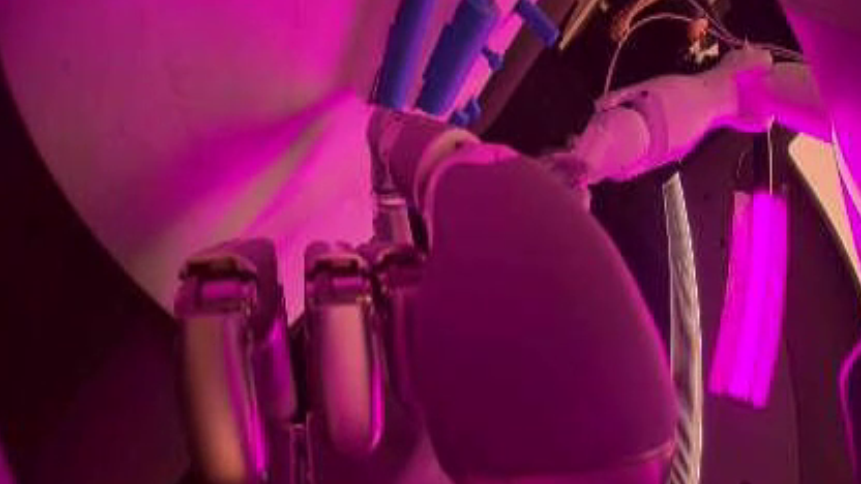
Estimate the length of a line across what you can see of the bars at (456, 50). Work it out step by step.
True size ≈ 2.1 cm
Opposite edges: (438, 42), (476, 59)
Apparent size = √((476 - 438)² + (59 - 42)²) = 42 px
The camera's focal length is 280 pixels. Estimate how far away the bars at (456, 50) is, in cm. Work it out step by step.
Distance = focal length × true size / apparent size = 280 × 2.1 / 42 = 14.0 cm
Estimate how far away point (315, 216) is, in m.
0.18
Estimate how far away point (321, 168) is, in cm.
14.9
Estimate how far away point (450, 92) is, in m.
0.15
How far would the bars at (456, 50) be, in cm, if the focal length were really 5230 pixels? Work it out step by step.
Distance = focal length × true size / apparent size = 5230 × 2.1 / 42 = 261.5 cm
